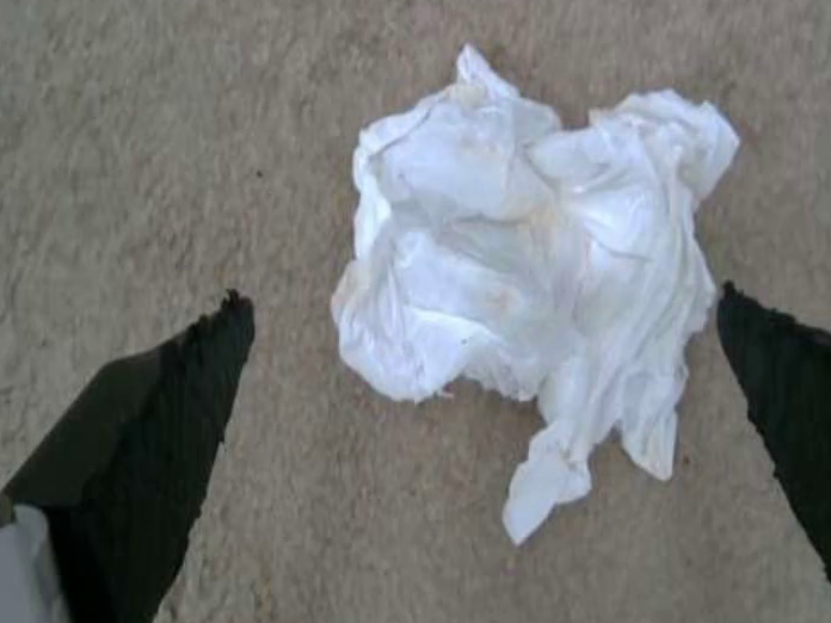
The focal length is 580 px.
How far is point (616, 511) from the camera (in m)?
0.17
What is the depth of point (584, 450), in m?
0.16
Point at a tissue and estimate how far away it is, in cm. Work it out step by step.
Pixel: (528, 270)
Endpoints: (351, 262), (689, 339)
Apparent size = √((689 − 351)² + (339 − 262)²) = 347 px
True size ≈ 9.5 cm
Depth = focal length × true size / apparent size = 580 × 9.5 / 347 = 15.9 cm
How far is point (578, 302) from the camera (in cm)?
15.7
